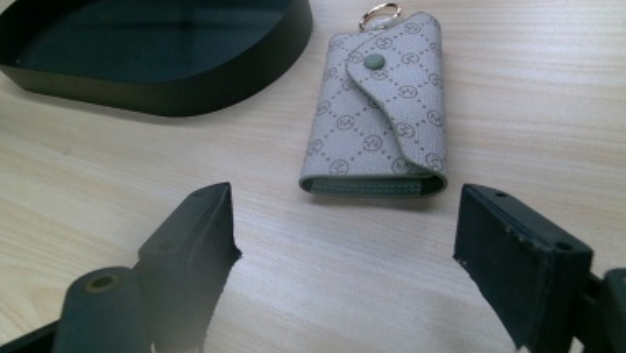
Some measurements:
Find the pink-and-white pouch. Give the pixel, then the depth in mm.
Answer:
No pink-and-white pouch in view, so I can't say.
Between the pouch at 380,102 and the spot at pixel 487,114, what's the distance?
Answer:
60 mm
